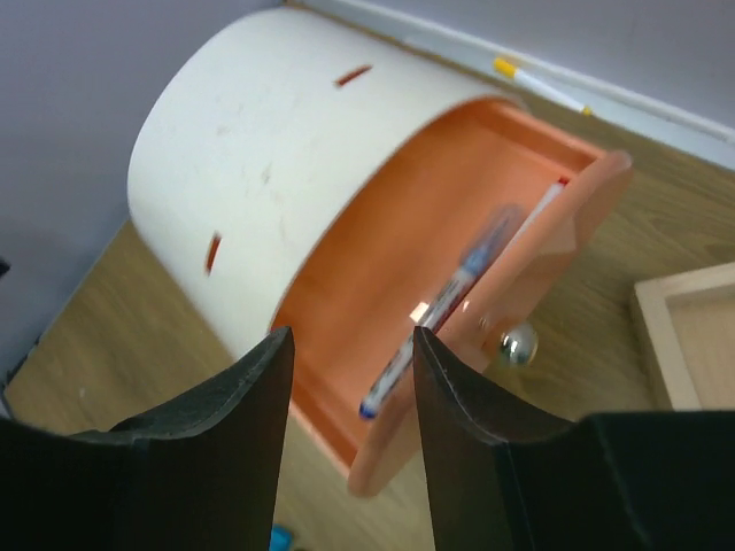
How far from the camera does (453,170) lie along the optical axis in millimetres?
254

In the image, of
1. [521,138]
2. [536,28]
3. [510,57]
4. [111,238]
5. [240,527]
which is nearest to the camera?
[240,527]

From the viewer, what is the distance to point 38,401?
1.982ft

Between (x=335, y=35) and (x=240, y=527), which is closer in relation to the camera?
(x=240, y=527)

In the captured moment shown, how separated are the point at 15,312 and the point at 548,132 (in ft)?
2.49

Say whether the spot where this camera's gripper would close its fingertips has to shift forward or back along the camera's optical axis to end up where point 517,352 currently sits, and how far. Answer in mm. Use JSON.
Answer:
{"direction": "forward", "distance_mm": 38}

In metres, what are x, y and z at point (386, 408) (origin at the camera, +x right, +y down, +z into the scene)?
(0.006, 0.049, 0.171)

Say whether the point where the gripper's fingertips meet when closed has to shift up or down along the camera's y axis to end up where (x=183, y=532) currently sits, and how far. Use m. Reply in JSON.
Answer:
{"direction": "down", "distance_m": 0.018}

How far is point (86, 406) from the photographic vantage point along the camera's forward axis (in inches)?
22.29

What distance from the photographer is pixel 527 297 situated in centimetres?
20.1

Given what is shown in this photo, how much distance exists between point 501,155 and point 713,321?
0.23 metres

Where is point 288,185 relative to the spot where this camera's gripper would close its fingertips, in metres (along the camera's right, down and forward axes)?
(-0.031, -0.061, 0.054)

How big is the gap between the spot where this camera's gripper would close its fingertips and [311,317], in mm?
120

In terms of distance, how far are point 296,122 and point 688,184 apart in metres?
0.34

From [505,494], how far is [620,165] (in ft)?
0.59

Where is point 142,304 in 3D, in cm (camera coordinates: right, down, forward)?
(-29.3, 3.5, 57.7)

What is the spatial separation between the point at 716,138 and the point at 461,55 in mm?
262

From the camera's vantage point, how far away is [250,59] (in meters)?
0.25

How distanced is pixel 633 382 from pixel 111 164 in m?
0.69

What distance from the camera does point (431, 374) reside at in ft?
0.33

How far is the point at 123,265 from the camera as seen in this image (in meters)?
0.61

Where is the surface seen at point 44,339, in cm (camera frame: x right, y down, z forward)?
(-46.5, 8.7, 63.5)

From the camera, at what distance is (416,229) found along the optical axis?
253mm

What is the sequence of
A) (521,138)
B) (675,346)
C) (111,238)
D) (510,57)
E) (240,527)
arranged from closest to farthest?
(240,527), (521,138), (675,346), (510,57), (111,238)

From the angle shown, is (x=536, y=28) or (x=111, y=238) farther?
(x=111, y=238)

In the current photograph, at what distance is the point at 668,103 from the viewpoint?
15.60 inches

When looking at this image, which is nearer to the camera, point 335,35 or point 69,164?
point 335,35
